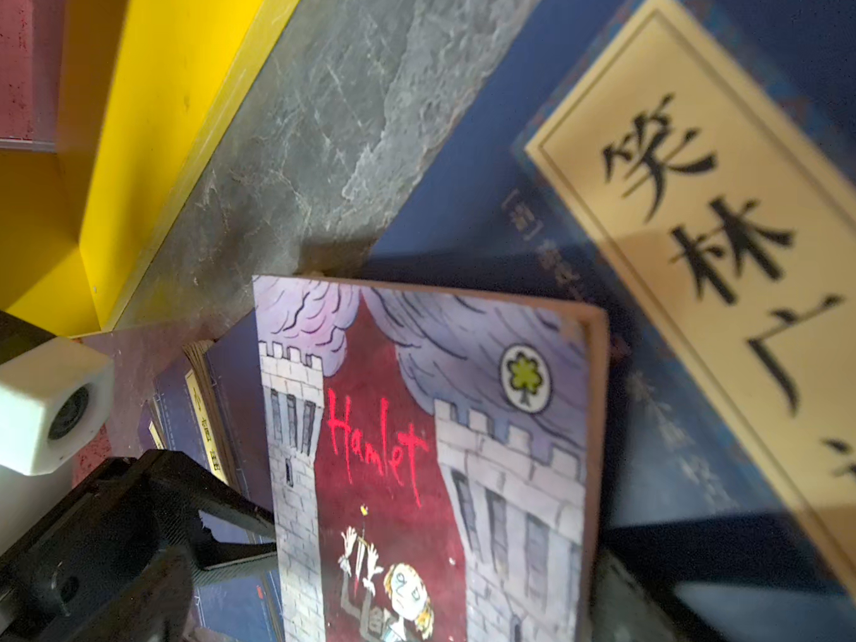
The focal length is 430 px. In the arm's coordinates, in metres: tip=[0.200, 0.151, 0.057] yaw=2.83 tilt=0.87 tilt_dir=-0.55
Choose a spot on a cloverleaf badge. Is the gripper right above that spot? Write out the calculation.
Cloverleaf badge: at (524, 381)
Spot straight below the gripper: (447, 525)
Gap right in the image ≈ 0.017 m
Gap up in the image ≈ 0.042 m
Image right, in the arm's axes = (cos(yaw), sin(yaw)) = (cos(2.83), sin(2.83)) = (-0.952, 0.307)
Image up, in the arm's axes = (-sin(yaw), cos(yaw)) = (-0.307, -0.952)
Move = gap right * image right + gap up * image up = 0.017 * (-0.952, 0.307) + 0.042 * (-0.307, -0.952) = (-0.029, -0.035) m
New position = tip + move = (0.200, 0.151) + (-0.029, -0.035) = (0.171, 0.116) m
Distance to move = sqrt((-0.029)^2 + (-0.035)^2) = 0.045 m
Lined up (within 0.02 m)? 0.045 >= 0.02, so no
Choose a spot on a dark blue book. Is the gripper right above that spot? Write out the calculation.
Dark blue book: at (476, 160)
Spot straight below the gripper: (447, 525)
Gap right in the image ≈ -0.006 m (measured in the arm's xy plane; from this camera angle, the point appears right of the landing spot)
Gap up in the image ≈ 0.083 m
Image right, in the arm's axes = (cos(yaw), sin(yaw)) = (cos(2.83), sin(2.83)) = (-0.952, 0.307)
Image up, in the arm's axes = (-sin(yaw), cos(yaw)) = (-0.307, -0.952)
Move = gap right * image right + gap up * image up = -0.006 * (-0.952, 0.307) + 0.083 * (-0.307, -0.952) = (-0.020, -0.081) m
New position = tip + move = (0.200, 0.151) + (-0.020, -0.081) = (0.180, 0.070) m
Distance to move = sqrt((-0.020)^2 + (-0.081)^2) = 0.083 m
Lined up (within 0.02 m)? 0.083 >= 0.02, so no
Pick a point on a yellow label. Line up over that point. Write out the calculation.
Yellow label: at (770, 306)
Spot straight below the gripper: (447, 525)
Gap right in the image ≈ 0.050 m
Gap up in the image ≈ 0.061 m
Image right, in the arm's axes = (cos(yaw), sin(yaw)) = (cos(2.83), sin(2.83)) = (-0.952, 0.307)
Image up, in the arm's axes = (-sin(yaw), cos(yaw)) = (-0.307, -0.952)
Move = gap right * image right + gap up * image up = 0.050 * (-0.952, 0.307) + 0.061 * (-0.307, -0.952) = (-0.066, -0.043) m
New position = tip + move = (0.200, 0.151) + (-0.066, -0.043) = (0.134, 0.108) m
Distance to move = sqrt((-0.066)^2 + (-0.043)^2) = 0.079 m
Lined up already (within 0.02 m)? 0.079 >= 0.02, so no
